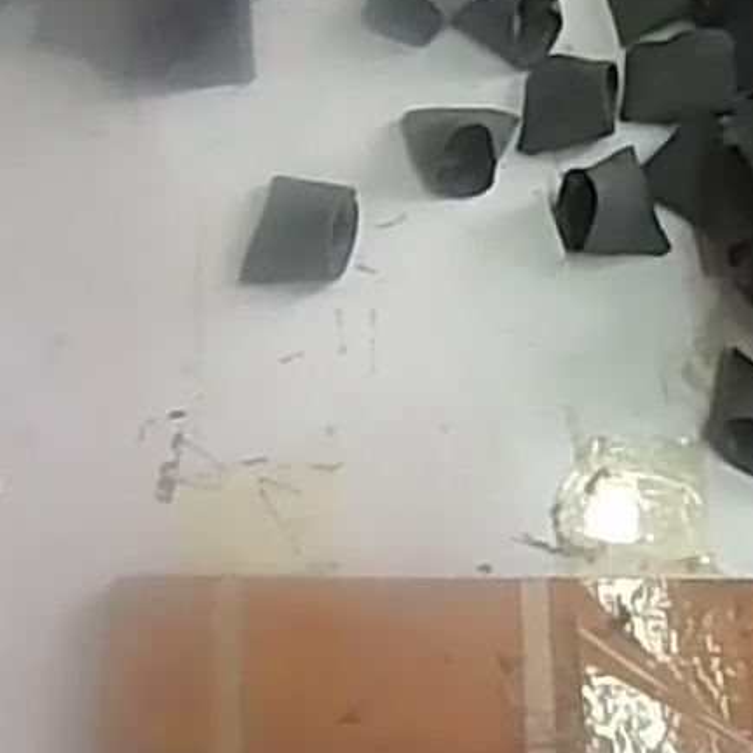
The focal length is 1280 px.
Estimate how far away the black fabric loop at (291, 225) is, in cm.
47.7
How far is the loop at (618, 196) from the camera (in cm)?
47.8
